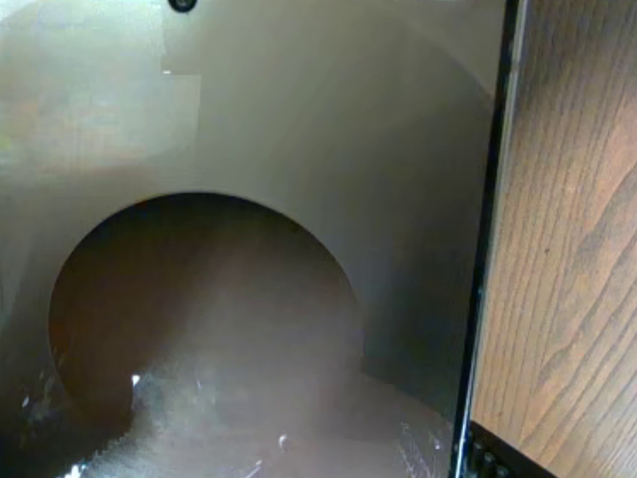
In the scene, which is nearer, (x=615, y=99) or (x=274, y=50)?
(x=274, y=50)

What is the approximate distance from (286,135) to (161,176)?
17mm

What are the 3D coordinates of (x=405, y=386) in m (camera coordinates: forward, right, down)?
(0.084, 0.012, 0.022)

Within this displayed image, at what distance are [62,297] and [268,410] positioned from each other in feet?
0.114

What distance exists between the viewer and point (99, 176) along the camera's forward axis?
0.070 meters

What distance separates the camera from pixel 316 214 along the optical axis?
75mm

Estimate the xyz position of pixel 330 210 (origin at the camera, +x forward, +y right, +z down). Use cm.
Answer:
(7.5, 0.1, -0.4)

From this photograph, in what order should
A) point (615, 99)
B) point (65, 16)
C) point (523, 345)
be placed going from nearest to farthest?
point (65, 16)
point (615, 99)
point (523, 345)

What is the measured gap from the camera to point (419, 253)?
0.078 m

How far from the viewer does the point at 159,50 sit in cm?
6.6

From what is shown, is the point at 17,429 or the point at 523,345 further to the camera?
the point at 523,345

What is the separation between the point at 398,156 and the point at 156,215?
0.033m

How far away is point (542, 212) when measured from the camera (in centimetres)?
19.2

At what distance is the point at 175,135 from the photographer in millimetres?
70

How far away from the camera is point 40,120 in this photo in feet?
0.219

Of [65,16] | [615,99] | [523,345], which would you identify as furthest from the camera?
[523,345]

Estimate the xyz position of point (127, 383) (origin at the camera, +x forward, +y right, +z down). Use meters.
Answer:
(0.079, -0.029, 0.022)

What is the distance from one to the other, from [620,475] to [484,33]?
0.504 meters

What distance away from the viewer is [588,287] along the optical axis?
0.238m

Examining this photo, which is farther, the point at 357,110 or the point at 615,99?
the point at 615,99

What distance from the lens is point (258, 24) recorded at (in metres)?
0.067

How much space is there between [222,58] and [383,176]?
0.083 ft
